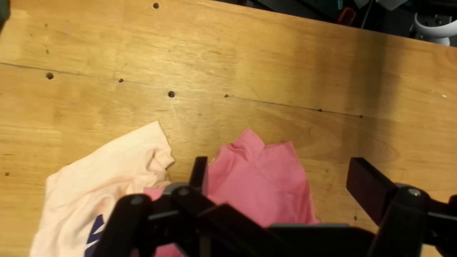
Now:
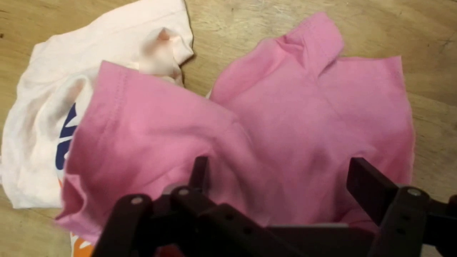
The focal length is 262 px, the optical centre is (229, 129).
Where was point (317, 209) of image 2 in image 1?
hidden
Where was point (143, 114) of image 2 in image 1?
hidden
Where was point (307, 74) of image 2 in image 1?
[249, 162]
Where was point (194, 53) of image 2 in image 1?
[174, 159]
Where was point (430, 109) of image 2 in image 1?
[313, 164]
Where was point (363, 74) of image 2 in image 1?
[276, 155]
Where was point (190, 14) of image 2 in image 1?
[166, 135]
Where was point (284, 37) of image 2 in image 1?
[231, 144]
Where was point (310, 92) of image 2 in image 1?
[253, 172]
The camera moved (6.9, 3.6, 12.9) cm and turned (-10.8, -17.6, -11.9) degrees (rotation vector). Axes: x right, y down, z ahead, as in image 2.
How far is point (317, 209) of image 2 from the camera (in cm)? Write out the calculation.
Match in image 1: hidden, so can't triangulate
Depth: about 17.2 cm
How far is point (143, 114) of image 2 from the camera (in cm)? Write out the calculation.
Match in image 1: hidden, so can't triangulate
Depth: about 15.3 cm
